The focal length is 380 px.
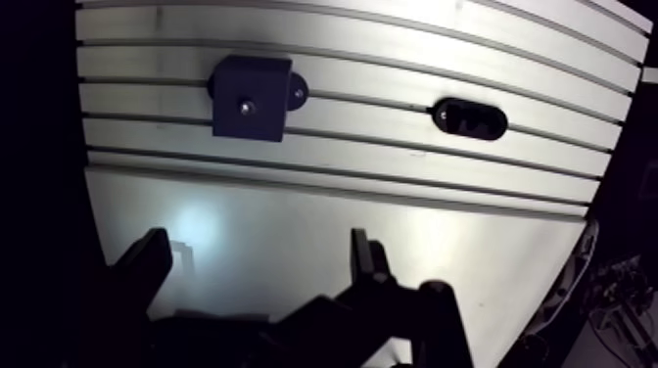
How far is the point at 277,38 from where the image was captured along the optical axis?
39.3 centimetres

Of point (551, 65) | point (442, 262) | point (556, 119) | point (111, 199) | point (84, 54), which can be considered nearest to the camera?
point (84, 54)

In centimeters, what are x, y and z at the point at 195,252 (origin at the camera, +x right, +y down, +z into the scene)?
(-19.2, 8.6, 53.0)

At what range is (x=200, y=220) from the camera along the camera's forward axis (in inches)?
19.80

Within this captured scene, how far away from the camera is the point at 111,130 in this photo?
44.2 centimetres

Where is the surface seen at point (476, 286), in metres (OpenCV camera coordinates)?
(0.254, 0.154, 0.581)

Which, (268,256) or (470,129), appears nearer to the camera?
(470,129)

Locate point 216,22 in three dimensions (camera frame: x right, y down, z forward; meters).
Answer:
(-0.122, -0.195, 0.380)

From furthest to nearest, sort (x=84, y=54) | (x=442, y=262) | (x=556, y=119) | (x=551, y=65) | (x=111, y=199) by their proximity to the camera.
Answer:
(x=442, y=262)
(x=111, y=199)
(x=556, y=119)
(x=551, y=65)
(x=84, y=54)

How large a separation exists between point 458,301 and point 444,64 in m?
0.398

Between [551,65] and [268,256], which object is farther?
[268,256]

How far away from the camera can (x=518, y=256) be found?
551mm

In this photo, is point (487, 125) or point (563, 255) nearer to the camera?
point (487, 125)

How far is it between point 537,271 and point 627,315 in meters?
1.991

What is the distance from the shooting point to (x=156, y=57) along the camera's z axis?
396 mm

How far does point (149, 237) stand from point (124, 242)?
442 millimetres

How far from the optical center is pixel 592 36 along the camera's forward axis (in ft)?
1.249

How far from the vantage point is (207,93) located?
1.389 feet

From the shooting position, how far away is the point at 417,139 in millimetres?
460

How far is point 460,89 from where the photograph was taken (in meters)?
0.427

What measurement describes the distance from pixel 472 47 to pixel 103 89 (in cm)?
46.5

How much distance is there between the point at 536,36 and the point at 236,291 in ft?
1.866

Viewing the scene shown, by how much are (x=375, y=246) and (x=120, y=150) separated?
43.8cm
